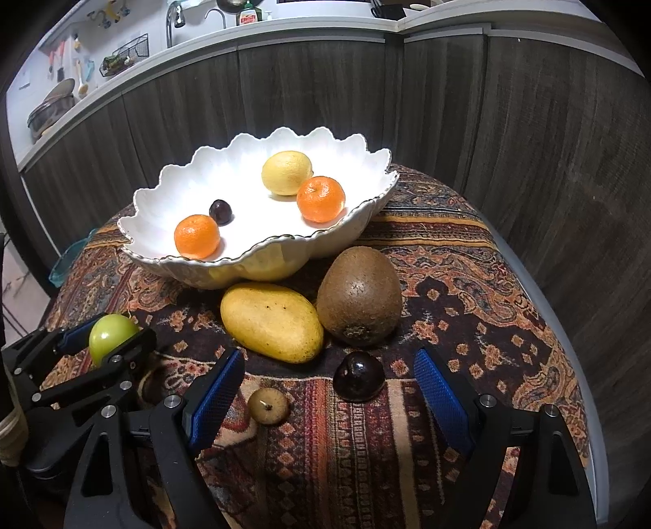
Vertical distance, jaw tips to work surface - 3 cm
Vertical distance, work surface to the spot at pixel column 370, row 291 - 5 cm
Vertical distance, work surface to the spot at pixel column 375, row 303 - 4 cm
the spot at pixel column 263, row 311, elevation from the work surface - 3 cm
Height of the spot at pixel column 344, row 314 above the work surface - 4 cm
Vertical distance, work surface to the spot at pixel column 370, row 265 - 5 cm
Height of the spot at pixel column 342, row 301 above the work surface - 4 cm
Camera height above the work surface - 15 cm
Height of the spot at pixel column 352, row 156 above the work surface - 5 cm
